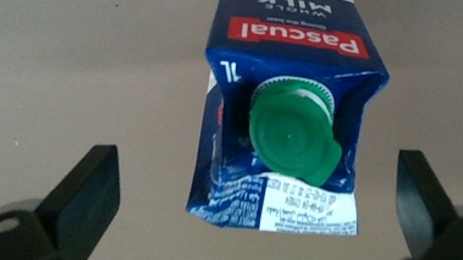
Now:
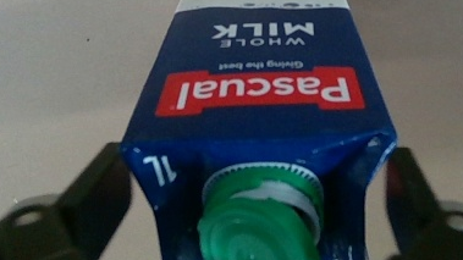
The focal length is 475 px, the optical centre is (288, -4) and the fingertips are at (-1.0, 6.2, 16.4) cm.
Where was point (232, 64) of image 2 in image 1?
[276, 18]
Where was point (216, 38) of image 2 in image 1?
[261, 2]
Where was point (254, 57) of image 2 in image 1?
[291, 18]
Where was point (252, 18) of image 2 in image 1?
out of view
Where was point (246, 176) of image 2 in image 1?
[288, 83]
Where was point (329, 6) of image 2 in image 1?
out of view
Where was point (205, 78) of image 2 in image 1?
[259, 23]
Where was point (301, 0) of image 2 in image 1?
out of view
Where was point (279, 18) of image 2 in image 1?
out of view
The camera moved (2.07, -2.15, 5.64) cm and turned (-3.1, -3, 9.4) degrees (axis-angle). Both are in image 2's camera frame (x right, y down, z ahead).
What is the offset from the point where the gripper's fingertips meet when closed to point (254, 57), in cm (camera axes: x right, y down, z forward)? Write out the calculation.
In image 1: (291, 18)
Lens distortion: small
Corrected for the turn = (291, 18) rotated by (3.1, 3, -9.4) degrees = (317, -10)
Shift in y = -10 - 57 = -67 px
Pixels from centre = -10 - (-4) = -6 px
Depth = (focal length * move down - pixels from centre * move ahead) / shift = (475 * (-2.15) - (-6) * 5.64) / (-67) = (-1021.25 - (-33.84)) / (-67) = -987.41 / (-67) = 14.7 cm
Right of the camera = (x - centre x) * depth / focal length = (254 - 288) * 14.7 / 475 = -1.1 cm
Down from the camera = (y - centre y) * depth / focal length = (57 - (-4)) * 14.7 / 475 = 1.9 cm
From the fingertips = (right, down, depth) - fingertips = (-1.1, 1.9, 14.7) - (-1.0, 6.2, 16.4) = (-0.1, -4.3, -1.7) cm
If I closed now, would that point be between the fingertips? no
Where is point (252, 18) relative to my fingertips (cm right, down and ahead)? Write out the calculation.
In image 1: out of view, so can't triangulate
Depth ≈ 18.4 cm
Right of the camera = (x - centre x) * depth / focal length = (252 - 288) * 18.4 / 475 = -1.4 cm
Down from the camera = (y - centre y) * depth / focal length = (18 - (-4)) * 18.4 / 475 = 0.9 cm
From the fingertips = (right, down, depth) - fingertips = (-1.4, 0.9, 18.4) - (-1.0, 6.2, 16.4) = (-0.4, -5.3, 2.0) cm
If I closed now, would that point be between the fingertips? no
